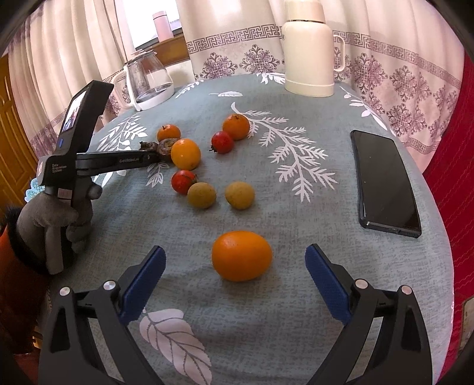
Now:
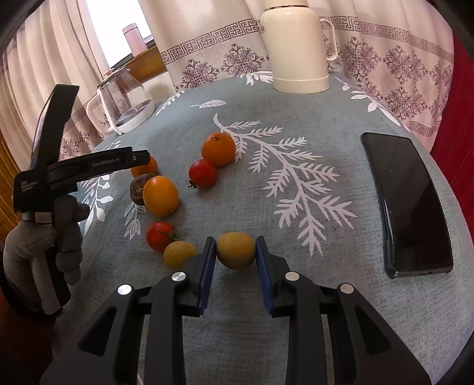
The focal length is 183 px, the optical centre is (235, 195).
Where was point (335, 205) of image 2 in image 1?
[322, 173]
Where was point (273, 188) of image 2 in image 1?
[276, 157]
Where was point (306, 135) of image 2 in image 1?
[306, 126]
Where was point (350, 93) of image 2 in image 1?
[350, 100]
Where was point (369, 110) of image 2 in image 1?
[363, 115]
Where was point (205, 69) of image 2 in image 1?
[225, 63]
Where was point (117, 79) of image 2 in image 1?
[143, 59]
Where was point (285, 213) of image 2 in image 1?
[284, 173]
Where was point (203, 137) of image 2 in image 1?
[223, 117]
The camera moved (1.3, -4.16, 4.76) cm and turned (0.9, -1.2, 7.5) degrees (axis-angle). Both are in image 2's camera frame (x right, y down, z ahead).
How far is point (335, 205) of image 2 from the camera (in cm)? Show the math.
In image 1: (322, 173)
Lens distortion: too large to triangulate
Depth by eye ≈ 13.4 cm
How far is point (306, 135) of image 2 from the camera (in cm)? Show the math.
In image 1: (306, 126)
Lens distortion: too large to triangulate
Depth by eye ≈ 20.2 cm
